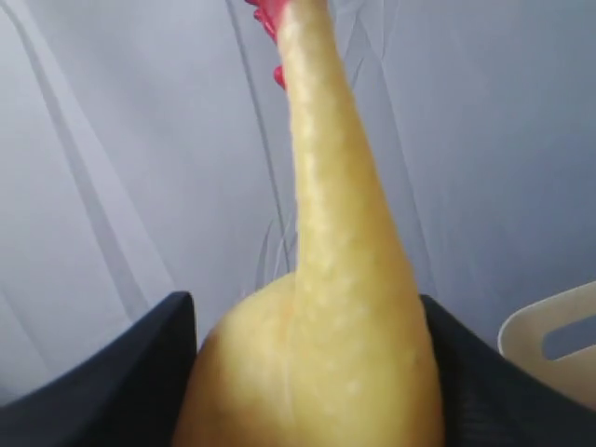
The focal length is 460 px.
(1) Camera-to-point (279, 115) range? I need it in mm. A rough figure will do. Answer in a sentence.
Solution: The camera is 416 mm from point (279, 115).
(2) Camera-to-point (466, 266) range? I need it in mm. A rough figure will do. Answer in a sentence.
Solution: The camera is 517 mm from point (466, 266).
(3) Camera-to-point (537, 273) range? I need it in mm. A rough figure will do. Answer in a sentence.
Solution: The camera is 535 mm from point (537, 273).
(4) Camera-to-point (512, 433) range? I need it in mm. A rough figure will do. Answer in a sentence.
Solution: The camera is 64 mm from point (512, 433).
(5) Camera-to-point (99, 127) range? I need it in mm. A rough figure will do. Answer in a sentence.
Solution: The camera is 394 mm from point (99, 127).
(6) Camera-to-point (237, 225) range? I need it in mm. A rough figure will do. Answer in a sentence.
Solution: The camera is 439 mm from point (237, 225).
